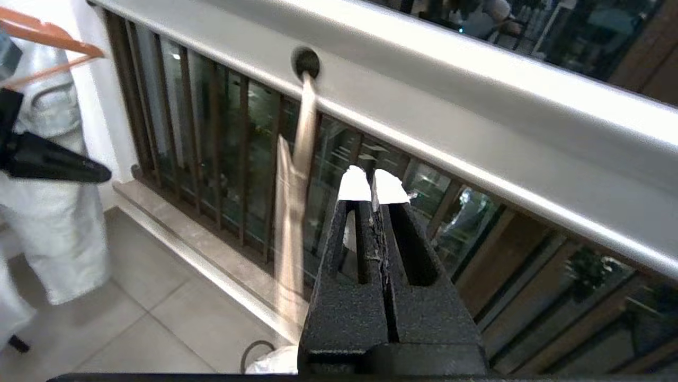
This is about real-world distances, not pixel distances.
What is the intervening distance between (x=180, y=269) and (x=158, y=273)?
3.80 inches

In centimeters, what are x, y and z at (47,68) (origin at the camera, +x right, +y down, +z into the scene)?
(-71.0, -29.2, 82.0)

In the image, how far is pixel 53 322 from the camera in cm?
138.7

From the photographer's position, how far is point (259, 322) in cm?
146.0

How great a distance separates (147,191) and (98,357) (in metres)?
0.742

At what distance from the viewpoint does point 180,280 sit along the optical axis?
1.560m

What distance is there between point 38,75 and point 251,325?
3.647 feet

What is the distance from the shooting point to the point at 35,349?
1309 mm

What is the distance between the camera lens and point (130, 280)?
5.050 ft

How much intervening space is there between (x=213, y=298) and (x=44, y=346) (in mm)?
631

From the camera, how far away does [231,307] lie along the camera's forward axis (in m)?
1.495

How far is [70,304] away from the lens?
4.704 ft

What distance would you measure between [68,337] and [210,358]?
1.875 ft

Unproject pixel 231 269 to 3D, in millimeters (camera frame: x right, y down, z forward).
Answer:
(-460, 331, 1432)

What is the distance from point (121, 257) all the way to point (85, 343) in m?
0.399

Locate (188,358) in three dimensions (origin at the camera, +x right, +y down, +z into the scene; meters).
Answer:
(-0.604, 0.661, 1.338)

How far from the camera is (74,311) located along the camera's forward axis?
142.0 cm

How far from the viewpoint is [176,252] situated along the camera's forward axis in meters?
1.646
